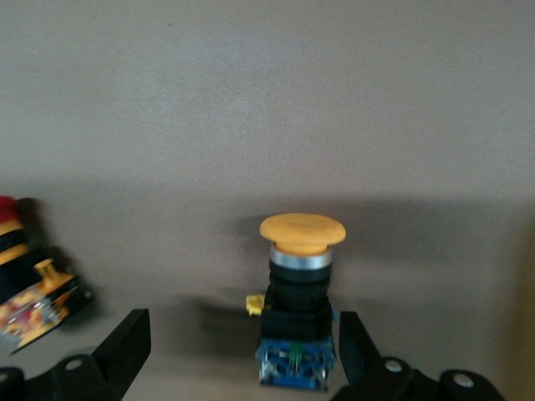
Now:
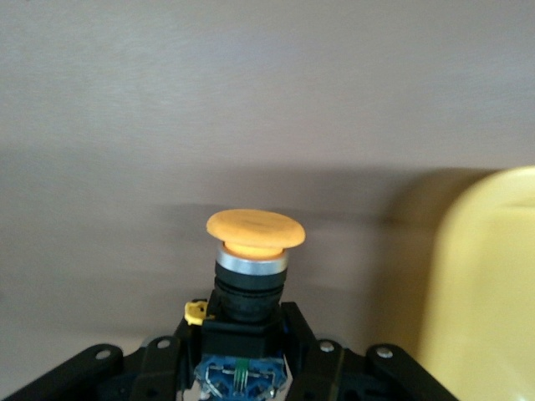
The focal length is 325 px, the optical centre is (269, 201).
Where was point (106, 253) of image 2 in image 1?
[227, 273]
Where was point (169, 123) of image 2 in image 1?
[300, 137]
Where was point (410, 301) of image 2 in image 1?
out of view
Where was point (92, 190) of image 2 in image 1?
[217, 207]
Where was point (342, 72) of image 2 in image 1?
[486, 81]
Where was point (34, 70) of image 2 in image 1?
[170, 89]
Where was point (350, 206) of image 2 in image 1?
[494, 224]
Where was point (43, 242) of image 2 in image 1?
[163, 260]
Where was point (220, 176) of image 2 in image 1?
[351, 192]
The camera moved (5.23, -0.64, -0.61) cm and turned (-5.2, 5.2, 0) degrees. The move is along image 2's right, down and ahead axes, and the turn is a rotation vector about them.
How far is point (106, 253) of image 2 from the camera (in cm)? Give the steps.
Match in image 1: (227, 273)
Lens distortion: small
Without the rotation = (227, 273) rotated by (5.2, -5.2, 0) degrees = (197, 243)
Disparity in x = 197 - 106 = 91 px
Pixels from centre = 197 - 269 = -72 px
Depth = (focal length * move right - pixels from centre * move ahead) / disparity = (325 * 5.23 - (-72) * (-0.61)) / 91 = (1699.75 - 43.92) / 91 = 1655.83 / 91 = 18.2 cm
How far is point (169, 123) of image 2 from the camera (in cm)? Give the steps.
Match in image 1: (300, 137)
Lens distortion: small
Without the rotation = (300, 137) rotated by (5.2, -5.2, 0) degrees = (271, 106)
Disparity in x = 271 - 169 = 102 px
Pixels from centre = 271 - 269 = 2 px
Depth = (focal length * move right - pixels from centre * move ahead) / disparity = (325 * 5.23 - 2 * (-0.61)) / 102 = (1699.75 - (-1.22)) / 102 = 1700.97 / 102 = 16.7 cm
